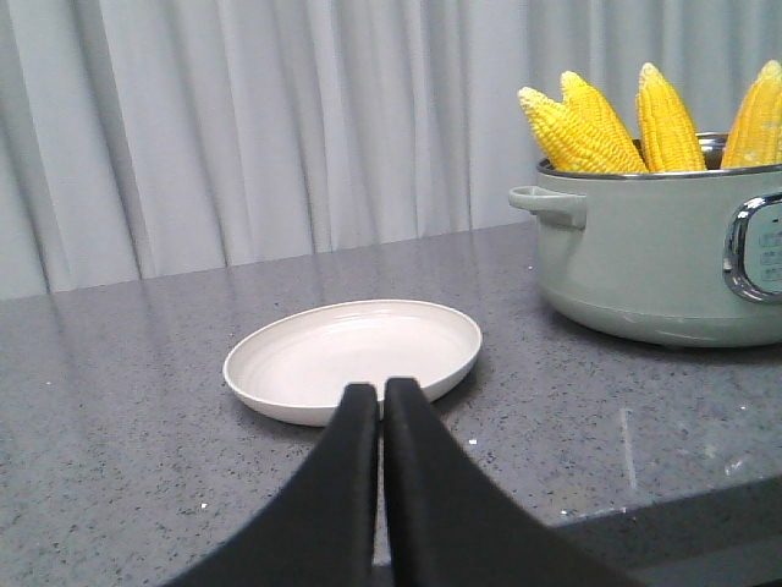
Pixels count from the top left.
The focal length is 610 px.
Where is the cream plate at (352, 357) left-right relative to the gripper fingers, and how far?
0.015 meters to the left
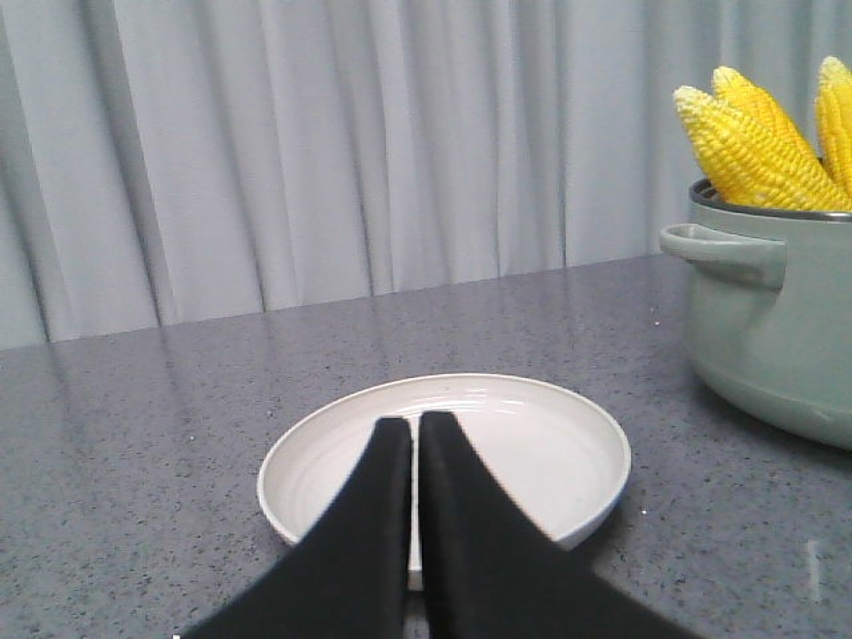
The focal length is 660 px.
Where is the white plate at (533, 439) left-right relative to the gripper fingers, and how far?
0.076 meters to the right
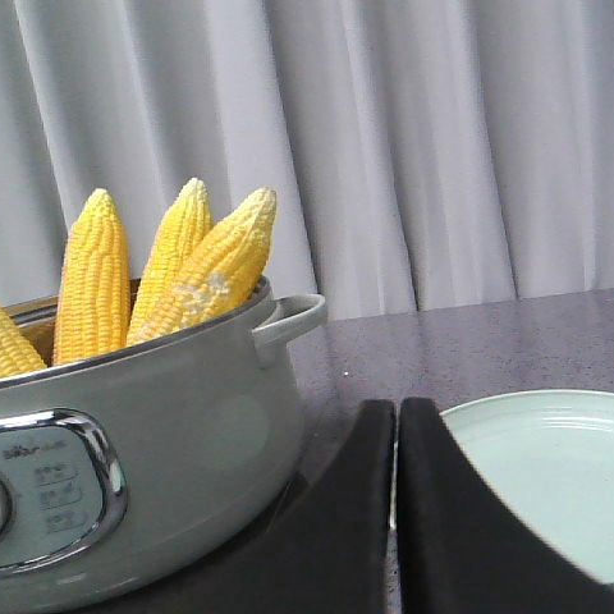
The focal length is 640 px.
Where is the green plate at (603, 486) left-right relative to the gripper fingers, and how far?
0.118 meters to the right
